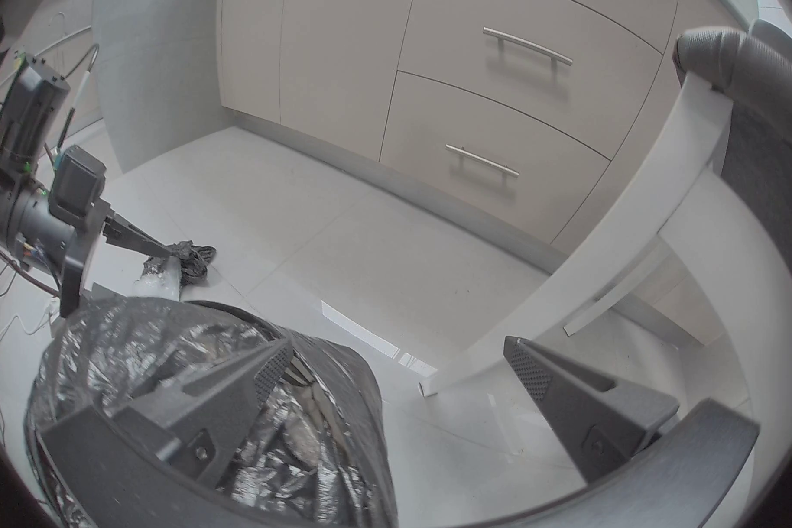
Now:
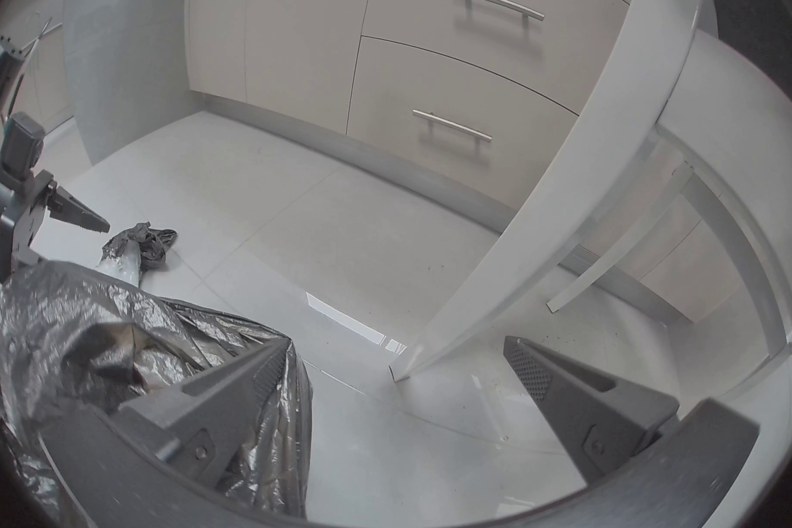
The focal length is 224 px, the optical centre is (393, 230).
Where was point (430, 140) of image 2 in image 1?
[460, 173]
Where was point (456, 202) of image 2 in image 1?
[480, 228]
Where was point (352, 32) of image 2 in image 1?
[389, 66]
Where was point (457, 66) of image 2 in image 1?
[489, 105]
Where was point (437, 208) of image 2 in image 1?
[462, 233]
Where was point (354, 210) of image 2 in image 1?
[385, 235]
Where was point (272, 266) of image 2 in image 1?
[311, 287]
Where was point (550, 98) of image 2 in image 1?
[574, 137]
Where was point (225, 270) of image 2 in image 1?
[265, 289]
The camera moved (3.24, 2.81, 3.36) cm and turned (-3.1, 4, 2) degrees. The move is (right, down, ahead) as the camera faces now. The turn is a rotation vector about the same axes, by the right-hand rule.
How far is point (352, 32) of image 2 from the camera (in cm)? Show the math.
Same point in image 1: (389, 66)
Lens distortion: too large to triangulate
Estimated depth ≈ 34.8 cm
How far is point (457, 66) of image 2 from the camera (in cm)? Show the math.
Same point in image 1: (489, 105)
Lens distortion: too large to triangulate
Estimated depth ≈ 32.9 cm
